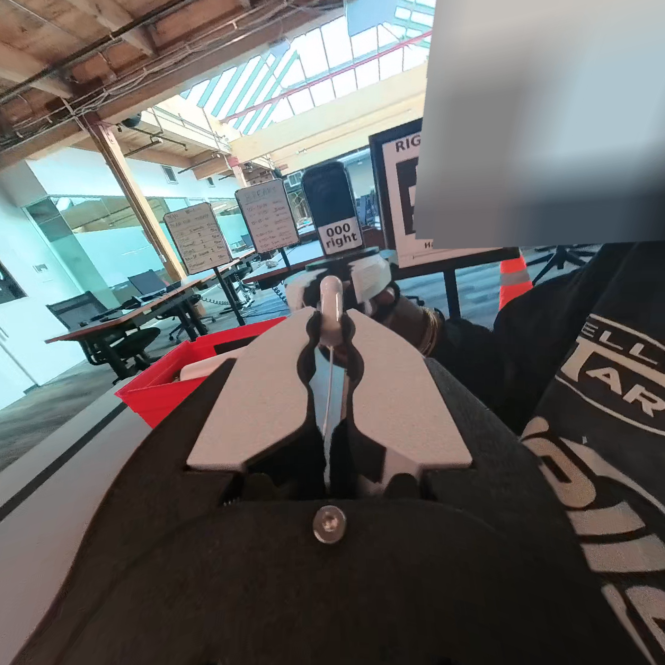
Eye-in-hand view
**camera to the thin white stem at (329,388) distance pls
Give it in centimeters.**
The camera is 49 centimeters from the thin white stem at (329,388).

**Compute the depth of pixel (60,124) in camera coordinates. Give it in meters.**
It's roughly 3.63 meters from the lens.

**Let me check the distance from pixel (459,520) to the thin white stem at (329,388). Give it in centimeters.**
roughly 44 centimeters

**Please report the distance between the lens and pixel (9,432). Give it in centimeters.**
Pixel (9,432) sits about 280 centimeters away.

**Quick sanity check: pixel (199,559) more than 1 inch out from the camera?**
yep

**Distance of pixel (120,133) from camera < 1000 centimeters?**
yep

